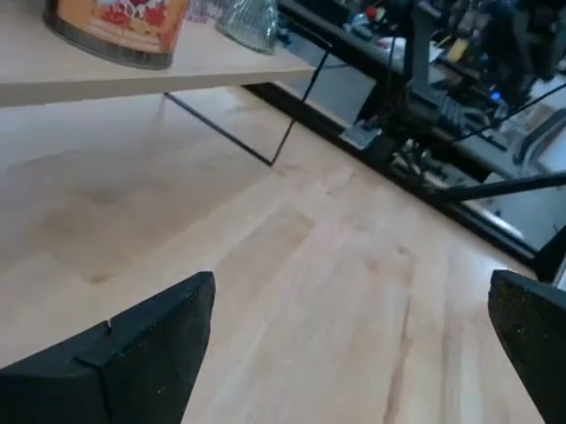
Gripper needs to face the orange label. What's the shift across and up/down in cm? left by 11.3 / up by 8.5
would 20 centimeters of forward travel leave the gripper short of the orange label No.
